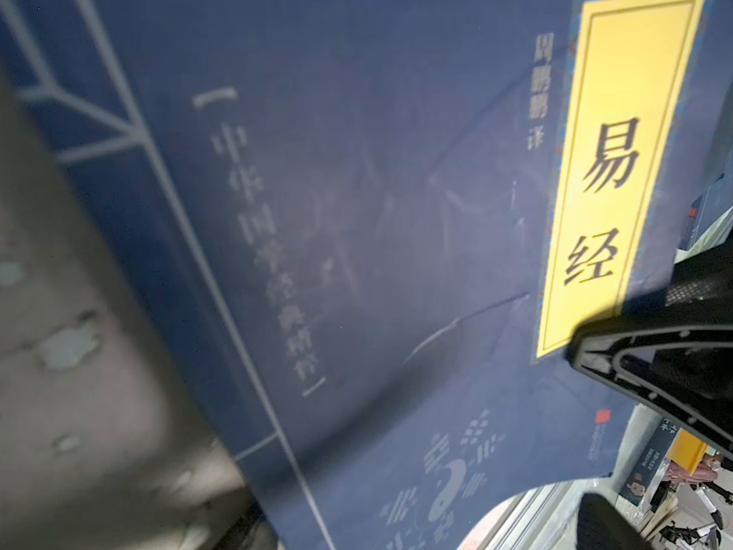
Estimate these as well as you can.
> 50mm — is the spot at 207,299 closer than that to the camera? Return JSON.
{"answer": false}
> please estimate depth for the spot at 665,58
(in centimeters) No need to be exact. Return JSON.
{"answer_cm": 8}
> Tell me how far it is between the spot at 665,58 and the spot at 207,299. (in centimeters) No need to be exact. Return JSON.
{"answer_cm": 10}
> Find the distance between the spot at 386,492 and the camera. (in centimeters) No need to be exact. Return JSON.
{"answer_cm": 11}
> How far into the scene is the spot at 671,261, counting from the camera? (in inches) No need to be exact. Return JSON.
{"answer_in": 4}
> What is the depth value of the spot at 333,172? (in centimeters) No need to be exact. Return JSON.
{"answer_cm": 7}
